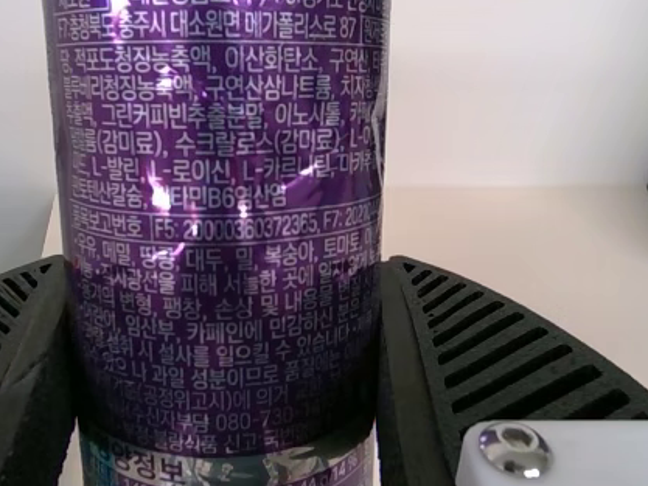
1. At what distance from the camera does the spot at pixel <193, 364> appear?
Close to 9.1 cm.
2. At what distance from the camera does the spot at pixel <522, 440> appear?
Close to 7.1 cm.
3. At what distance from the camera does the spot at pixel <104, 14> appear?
Close to 8.0 cm.
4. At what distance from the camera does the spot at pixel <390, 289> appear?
Close to 11.5 cm.
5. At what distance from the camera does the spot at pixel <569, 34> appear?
Close to 39.6 cm.
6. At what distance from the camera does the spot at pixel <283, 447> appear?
Close to 9.8 cm.
